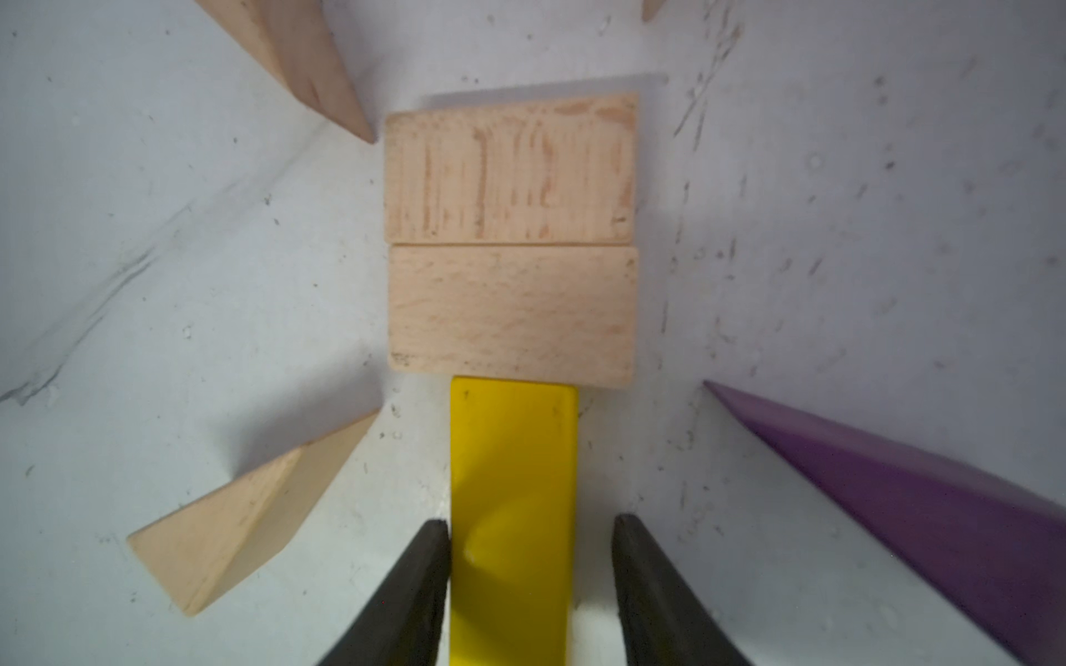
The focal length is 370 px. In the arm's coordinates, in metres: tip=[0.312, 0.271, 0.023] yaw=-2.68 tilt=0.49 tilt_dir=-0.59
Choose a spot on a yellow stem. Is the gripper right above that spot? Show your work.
Yellow stem: pixel (513, 462)
Going straight down, the gripper lands at: (529, 540)
Offset right in the picture: about -0.002 m
Offset up in the picture: about 0.020 m
Picture right, in the arm's axes = (cos(yaw), sin(yaw)) = (cos(-2.68), sin(-2.68)) = (-0.895, -0.445)
Picture up, in the arm's axes = (-sin(yaw), cos(yaw)) = (0.445, -0.895)
Move = offset right * picture right + offset up * picture up = -0.002 * (-0.895, -0.445) + 0.020 * (0.445, -0.895) = (0.011, -0.017) m
Goal = tip + move = (0.312, 0.271) + (0.011, -0.017) = (0.323, 0.254) m
Distance to move = sqrt(0.011^2 + (-0.017)^2) = 0.02025 m
Lined up (within 0.02 m)? 0.02025 >= 0.02, so no
